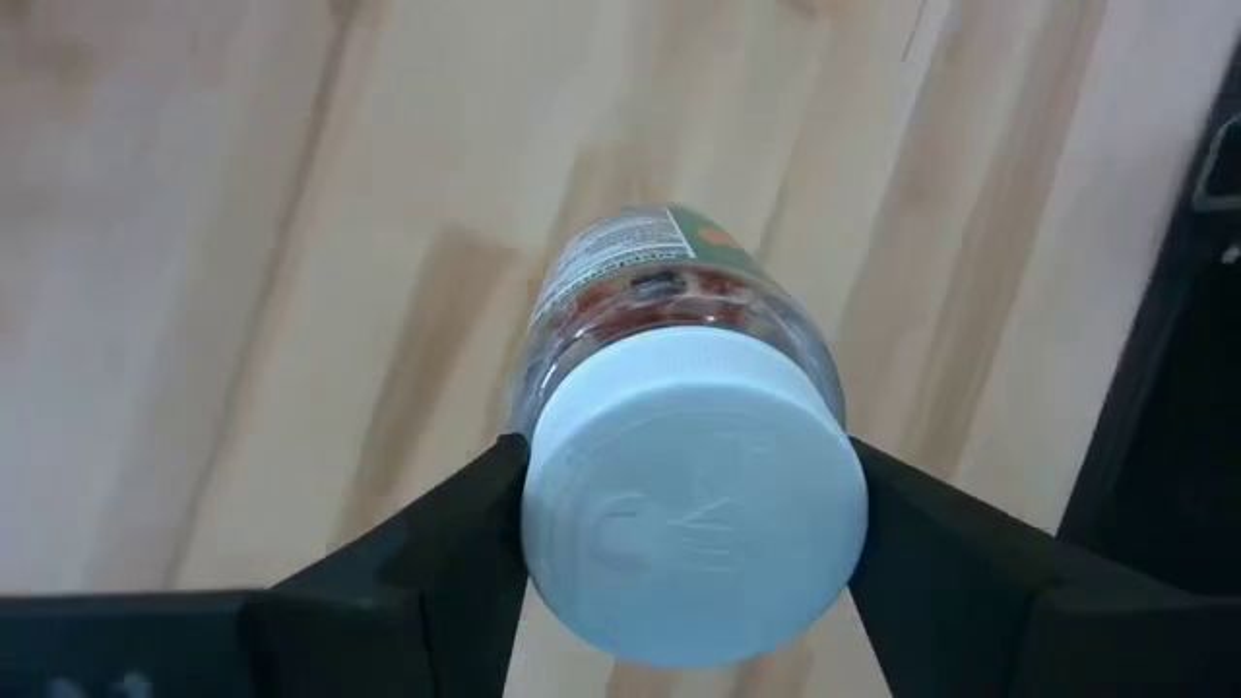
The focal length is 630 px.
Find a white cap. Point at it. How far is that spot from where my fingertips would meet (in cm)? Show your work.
Where the fingertips would meet: at (684, 464), depth: about 11.0 cm
White cap: at (695, 497), depth: about 8.4 cm
Ahead = object depth - fingertip depth = 8.4 - 11.0 = -2.6 cm
Right of the fingertips: about -0.1 cm
Down from the fingertips: about 0.0 cm
Straight-line distance = sqrt(ahead^2 + right^2 + down^2) = sqrt((-2.6)^2 + (-0.1)^2 + 0.0^2) = 2.6 cm
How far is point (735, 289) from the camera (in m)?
0.105
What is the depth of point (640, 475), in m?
0.083
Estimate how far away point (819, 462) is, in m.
0.083
